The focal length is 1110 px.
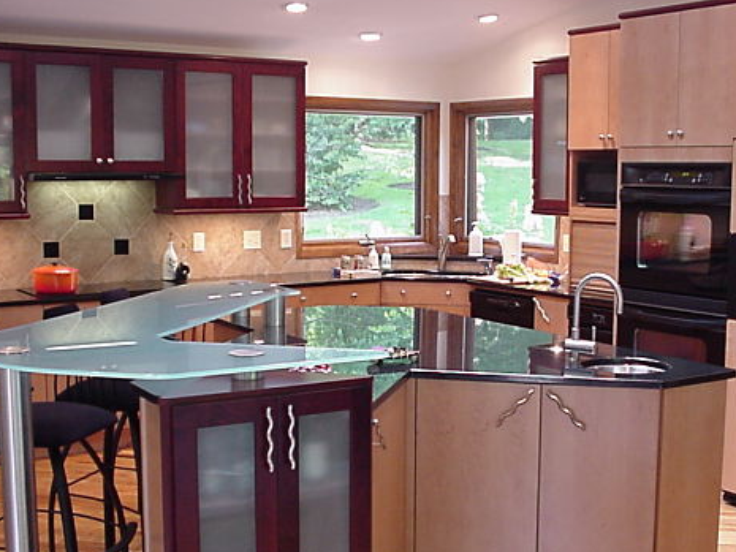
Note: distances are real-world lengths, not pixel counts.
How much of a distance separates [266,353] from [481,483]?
1.30 metres

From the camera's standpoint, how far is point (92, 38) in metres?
6.54

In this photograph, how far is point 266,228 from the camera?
287 inches

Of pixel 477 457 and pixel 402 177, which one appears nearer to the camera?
pixel 477 457

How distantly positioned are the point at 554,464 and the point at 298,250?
12.8 feet

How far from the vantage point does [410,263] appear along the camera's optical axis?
771 centimetres

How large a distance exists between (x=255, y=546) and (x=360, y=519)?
0.34 meters

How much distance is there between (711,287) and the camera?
522 cm

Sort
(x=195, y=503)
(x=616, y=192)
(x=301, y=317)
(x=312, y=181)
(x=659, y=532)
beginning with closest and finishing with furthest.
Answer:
(x=195, y=503) → (x=659, y=532) → (x=301, y=317) → (x=616, y=192) → (x=312, y=181)

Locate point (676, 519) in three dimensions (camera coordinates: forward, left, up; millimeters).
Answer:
(3816, -1072, -847)

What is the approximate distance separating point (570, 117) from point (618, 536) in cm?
302

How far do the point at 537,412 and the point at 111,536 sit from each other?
1.74 m

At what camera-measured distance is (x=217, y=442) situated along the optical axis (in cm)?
313

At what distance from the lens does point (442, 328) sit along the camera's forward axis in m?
4.72

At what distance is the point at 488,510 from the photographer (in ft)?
12.7

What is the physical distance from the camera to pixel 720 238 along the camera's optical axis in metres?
5.15

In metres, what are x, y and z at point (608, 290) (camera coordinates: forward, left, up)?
(6.08, -1.32, -0.08)

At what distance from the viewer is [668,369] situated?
3901 millimetres

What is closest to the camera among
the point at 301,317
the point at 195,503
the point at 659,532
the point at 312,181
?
the point at 195,503

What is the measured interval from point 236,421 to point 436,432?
985 mm

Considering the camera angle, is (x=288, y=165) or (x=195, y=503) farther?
(x=288, y=165)

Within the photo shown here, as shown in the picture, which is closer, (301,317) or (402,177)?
(301,317)

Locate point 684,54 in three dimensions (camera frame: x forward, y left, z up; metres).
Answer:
(5.25, -1.50, 1.05)
